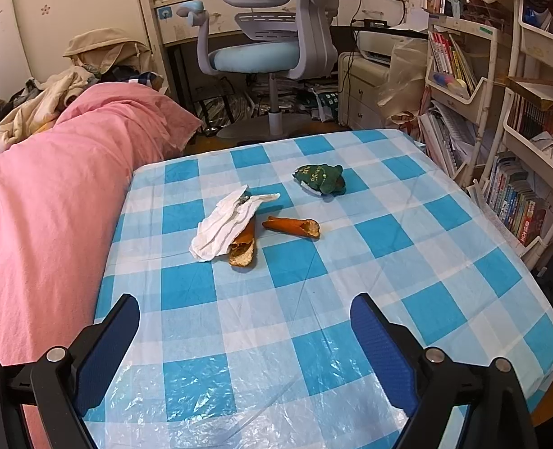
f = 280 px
Operator: How far is the point at (129, 359) from me, looking through this camera?
Robot: ~20.4 centimetres
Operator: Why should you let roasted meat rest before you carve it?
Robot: Resting helps the meat hold on to its juices, so it stays moist when it's cut.
Operator: depth of the grey desk chair near (273, 17)
Robot: ~61.7 centimetres
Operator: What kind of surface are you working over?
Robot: I'm working over a table covered with a blue-and-white checked cloth.
Operator: Between the point at (374, 352) and the point at (253, 268), how much farther out is the latter?
Robot: ~19.5 centimetres
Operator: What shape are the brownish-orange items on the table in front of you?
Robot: Short, tapered sticks
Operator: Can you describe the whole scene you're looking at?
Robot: I see a few small items, including a crumpled white piece and a dark green lump, on a table with a checked covering. My black gripper fingers reach in from the lower edge. Around the table are pink fabric on the left, an office chair at the back and shelves of books on the right.
Operator: Find the distance between the spot near (321, 179) and the camera.
Robot: ~35.8 centimetres
